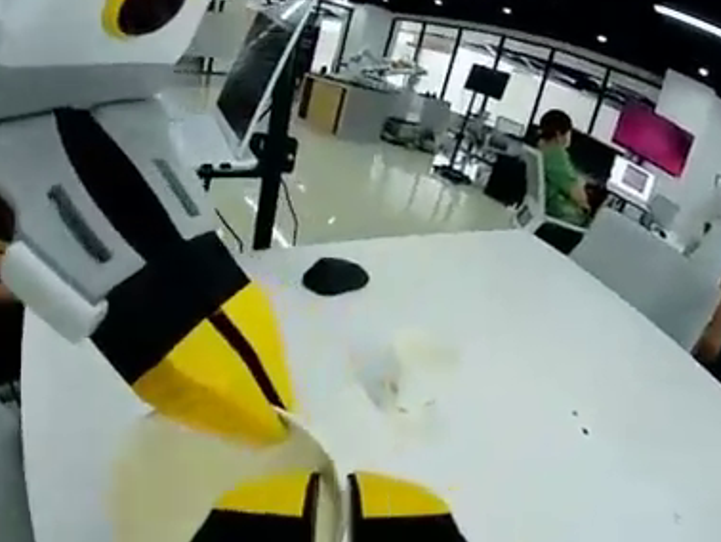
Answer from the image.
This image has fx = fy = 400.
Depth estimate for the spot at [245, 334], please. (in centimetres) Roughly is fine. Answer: The camera is 12 cm from the spot at [245, 334].
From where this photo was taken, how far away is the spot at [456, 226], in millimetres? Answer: I'd say 3150 mm.
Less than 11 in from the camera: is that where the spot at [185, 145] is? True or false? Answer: False.
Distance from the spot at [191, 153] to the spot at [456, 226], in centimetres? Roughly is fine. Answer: The distance is about 283 cm.
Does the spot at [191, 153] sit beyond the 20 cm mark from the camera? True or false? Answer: True.
